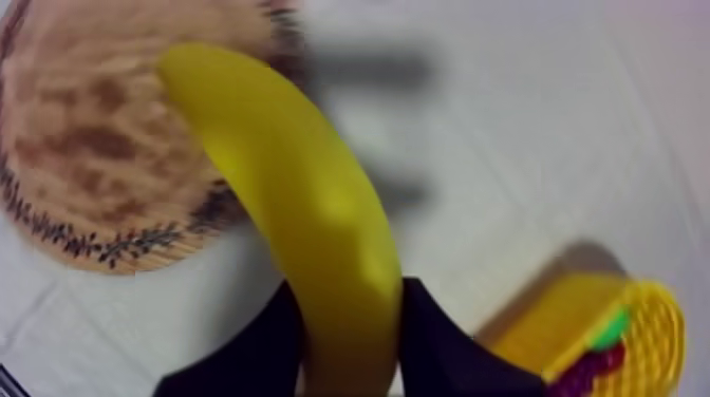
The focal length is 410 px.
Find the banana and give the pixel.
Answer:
(297, 201)

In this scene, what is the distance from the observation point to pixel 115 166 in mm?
276

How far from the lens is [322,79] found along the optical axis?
300 mm

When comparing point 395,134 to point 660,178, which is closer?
point 395,134

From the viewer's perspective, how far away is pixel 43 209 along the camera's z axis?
0.262m

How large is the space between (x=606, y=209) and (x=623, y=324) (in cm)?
11.5

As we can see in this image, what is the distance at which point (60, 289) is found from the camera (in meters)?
0.272

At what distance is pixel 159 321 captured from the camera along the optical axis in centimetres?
29.2

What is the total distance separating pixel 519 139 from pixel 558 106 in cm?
5.5

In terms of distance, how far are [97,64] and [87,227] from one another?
0.130 metres

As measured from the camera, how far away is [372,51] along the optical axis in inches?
11.97

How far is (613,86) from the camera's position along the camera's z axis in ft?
1.141

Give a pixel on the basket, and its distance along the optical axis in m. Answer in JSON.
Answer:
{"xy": [657, 336], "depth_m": 0.312}

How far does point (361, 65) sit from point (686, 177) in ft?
1.309

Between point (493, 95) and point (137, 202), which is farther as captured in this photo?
point (493, 95)

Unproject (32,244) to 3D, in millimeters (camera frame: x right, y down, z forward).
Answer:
(-281, 37, 260)

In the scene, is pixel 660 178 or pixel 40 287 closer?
pixel 40 287

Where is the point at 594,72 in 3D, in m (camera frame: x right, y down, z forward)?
(0.221, -0.124, 0.342)

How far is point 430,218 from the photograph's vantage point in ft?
1.066
